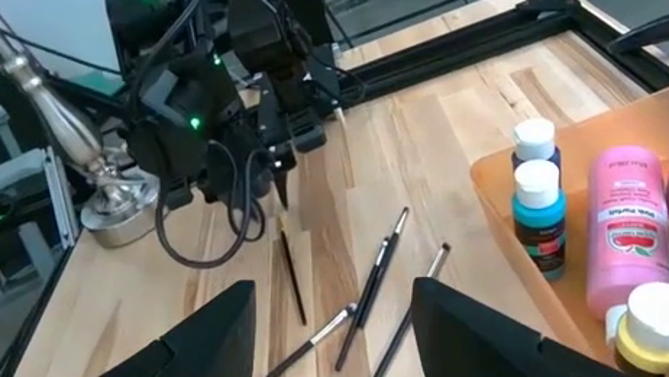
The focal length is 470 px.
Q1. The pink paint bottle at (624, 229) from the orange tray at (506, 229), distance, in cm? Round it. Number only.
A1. 7

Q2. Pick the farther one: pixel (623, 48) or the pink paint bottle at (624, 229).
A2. pixel (623, 48)

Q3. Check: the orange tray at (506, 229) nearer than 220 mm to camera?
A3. no

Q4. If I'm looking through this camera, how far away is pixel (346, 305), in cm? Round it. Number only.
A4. 42

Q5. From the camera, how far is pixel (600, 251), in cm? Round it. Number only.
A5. 33

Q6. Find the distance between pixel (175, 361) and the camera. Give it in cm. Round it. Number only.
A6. 6

